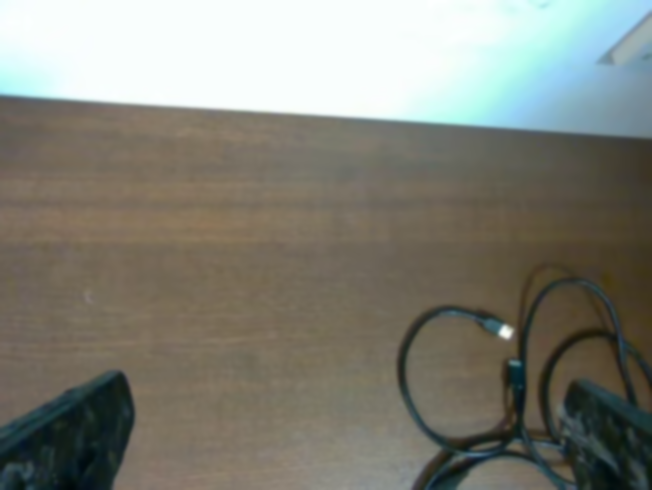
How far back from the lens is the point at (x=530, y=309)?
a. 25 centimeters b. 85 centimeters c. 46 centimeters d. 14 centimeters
c
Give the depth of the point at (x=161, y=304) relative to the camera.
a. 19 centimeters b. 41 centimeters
b
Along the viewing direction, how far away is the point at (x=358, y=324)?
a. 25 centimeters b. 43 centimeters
b
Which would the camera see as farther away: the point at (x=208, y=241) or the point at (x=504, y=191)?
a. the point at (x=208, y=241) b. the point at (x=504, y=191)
b
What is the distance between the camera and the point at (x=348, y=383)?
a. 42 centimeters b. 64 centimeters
a
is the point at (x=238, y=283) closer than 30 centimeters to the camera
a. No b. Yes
a
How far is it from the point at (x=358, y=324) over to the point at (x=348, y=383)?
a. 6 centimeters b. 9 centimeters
a
